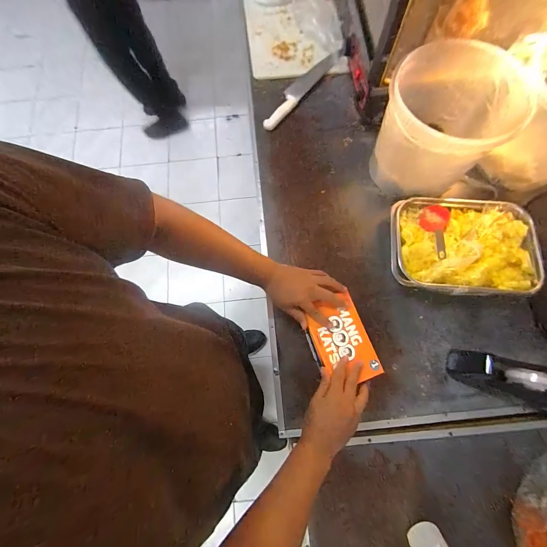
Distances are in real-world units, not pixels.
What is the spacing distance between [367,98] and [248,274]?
1.783ft

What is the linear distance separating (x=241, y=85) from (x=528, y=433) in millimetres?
2422

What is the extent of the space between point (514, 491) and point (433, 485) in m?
0.131

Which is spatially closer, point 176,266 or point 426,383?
point 426,383

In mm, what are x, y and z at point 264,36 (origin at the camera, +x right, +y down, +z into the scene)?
(-28, -723, 827)

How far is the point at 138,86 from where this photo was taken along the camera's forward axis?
5.628ft

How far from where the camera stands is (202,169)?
1.663 meters

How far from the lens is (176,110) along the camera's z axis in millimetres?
1745

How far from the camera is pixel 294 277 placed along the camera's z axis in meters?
0.533

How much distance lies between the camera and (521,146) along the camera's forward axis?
0.590 metres

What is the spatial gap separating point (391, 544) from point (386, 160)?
787 mm

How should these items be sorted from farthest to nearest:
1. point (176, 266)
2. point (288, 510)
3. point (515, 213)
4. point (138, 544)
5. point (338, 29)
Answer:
point (176, 266) > point (338, 29) > point (515, 213) > point (288, 510) > point (138, 544)

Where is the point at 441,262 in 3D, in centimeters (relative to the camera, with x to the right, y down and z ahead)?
(34.9, -2.4, 56.6)

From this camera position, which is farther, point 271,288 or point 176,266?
point 176,266

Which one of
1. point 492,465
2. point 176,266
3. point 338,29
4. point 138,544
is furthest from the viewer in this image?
point 176,266

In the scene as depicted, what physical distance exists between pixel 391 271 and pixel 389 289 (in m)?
0.042

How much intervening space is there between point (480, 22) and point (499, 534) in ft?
3.117

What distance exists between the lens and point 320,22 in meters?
0.774

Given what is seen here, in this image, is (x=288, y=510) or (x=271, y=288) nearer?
(x=288, y=510)

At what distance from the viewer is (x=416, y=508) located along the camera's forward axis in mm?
509

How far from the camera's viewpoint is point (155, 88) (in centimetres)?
169.1

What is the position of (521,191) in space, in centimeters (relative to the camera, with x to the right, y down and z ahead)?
(58.9, -19.4, 64.5)

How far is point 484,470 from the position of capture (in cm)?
50.9
